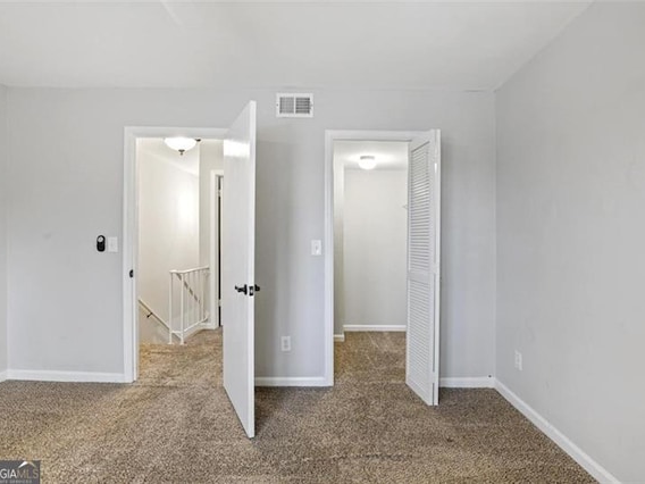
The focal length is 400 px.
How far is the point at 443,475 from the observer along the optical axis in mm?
1980

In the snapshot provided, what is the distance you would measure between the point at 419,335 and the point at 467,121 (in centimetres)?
177

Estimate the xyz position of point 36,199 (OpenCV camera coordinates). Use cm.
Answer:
(-234, -35, 332)

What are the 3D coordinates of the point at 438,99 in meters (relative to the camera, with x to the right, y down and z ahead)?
(0.95, -1.17, 3.22)

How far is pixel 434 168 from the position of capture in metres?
2.79

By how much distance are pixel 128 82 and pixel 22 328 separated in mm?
2197

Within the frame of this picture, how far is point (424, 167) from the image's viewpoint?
2.97 m

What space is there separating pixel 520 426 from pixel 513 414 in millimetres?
194

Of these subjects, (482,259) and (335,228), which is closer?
(482,259)

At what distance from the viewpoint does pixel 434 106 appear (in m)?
3.23

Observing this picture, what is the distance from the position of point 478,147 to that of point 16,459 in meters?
3.64

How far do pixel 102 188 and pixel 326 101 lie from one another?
196 cm

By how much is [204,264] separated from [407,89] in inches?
144

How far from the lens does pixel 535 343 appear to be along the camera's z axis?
256cm

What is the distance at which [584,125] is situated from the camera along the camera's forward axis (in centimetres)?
209

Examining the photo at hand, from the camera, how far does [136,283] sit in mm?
3305

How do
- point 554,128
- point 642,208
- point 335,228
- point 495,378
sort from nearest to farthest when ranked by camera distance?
point 642,208 → point 554,128 → point 495,378 → point 335,228

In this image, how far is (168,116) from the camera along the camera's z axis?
326 centimetres

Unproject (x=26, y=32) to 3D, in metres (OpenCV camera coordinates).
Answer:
(-1.76, -1.25, 2.41)

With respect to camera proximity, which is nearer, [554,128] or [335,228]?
[554,128]

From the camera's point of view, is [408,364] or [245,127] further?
[408,364]

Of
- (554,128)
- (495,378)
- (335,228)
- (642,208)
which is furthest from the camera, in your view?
(335,228)

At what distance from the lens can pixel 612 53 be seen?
1.88 m
